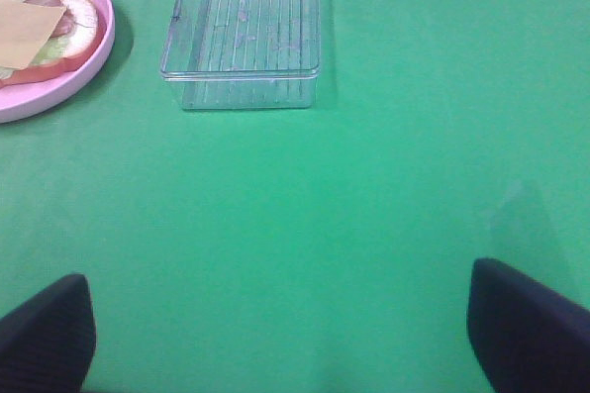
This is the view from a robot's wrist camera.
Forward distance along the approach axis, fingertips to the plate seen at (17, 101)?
35.3 cm

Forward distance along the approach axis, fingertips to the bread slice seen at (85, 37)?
38.9 cm

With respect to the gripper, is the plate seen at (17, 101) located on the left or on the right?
left

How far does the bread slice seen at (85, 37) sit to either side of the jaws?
left by 16.9 cm

